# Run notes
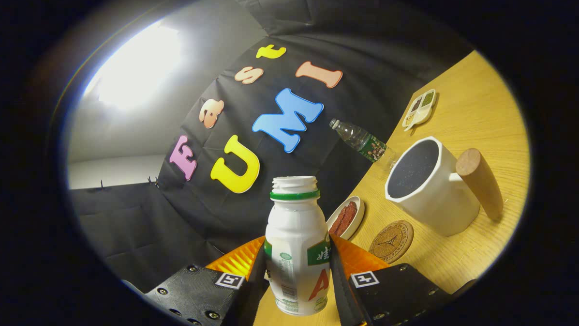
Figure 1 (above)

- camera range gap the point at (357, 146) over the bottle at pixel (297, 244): 10.9 inches.
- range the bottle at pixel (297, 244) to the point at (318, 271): 1.3 inches.
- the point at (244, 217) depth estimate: 32.4 inches.
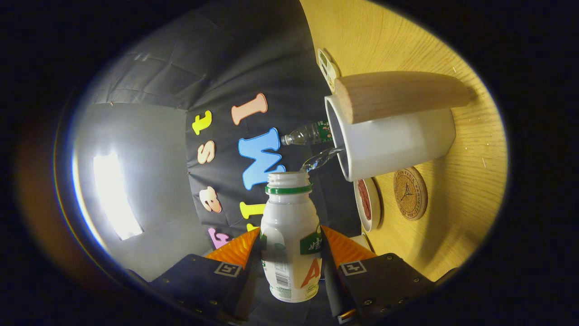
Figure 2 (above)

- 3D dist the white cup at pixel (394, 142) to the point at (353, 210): 28.4 inches.
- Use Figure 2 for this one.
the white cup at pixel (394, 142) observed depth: 2.8 inches.
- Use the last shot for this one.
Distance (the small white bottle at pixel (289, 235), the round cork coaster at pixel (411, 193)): 6.8 inches.
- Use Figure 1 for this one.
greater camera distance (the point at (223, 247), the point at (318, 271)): The point at (223, 247).
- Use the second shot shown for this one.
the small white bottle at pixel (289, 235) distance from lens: 3.8 inches.
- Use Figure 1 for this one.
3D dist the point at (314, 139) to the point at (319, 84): 15.5 inches.
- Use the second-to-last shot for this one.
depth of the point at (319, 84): 31.6 inches.
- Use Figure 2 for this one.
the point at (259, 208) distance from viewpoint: 34.7 inches.
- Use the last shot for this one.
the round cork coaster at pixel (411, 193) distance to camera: 6.0 inches.
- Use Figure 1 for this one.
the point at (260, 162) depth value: 33.4 inches.
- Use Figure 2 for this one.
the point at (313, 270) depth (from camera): 3.9 inches.
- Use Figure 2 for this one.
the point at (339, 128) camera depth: 5.1 inches.
